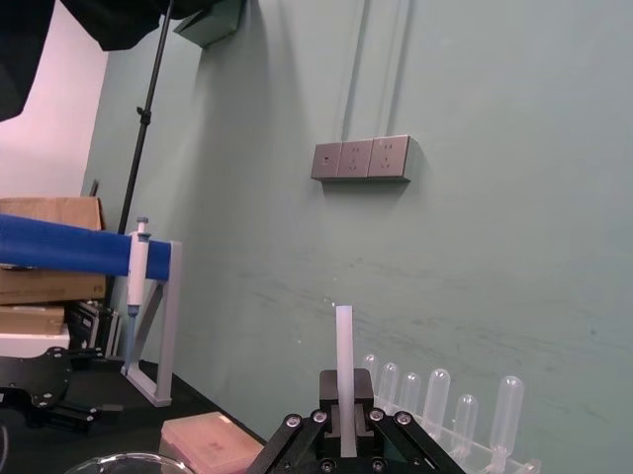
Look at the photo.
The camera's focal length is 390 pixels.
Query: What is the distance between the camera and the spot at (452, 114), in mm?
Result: Maybe 760 mm.
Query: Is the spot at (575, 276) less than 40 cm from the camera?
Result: No
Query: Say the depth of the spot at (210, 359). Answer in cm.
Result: Roughly 118.1 cm.
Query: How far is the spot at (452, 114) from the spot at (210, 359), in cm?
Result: Best guess: 94.9 cm.
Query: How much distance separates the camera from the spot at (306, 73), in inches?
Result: The spot at (306, 73) sits about 42.2 in away.
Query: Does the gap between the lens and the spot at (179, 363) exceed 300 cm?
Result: No
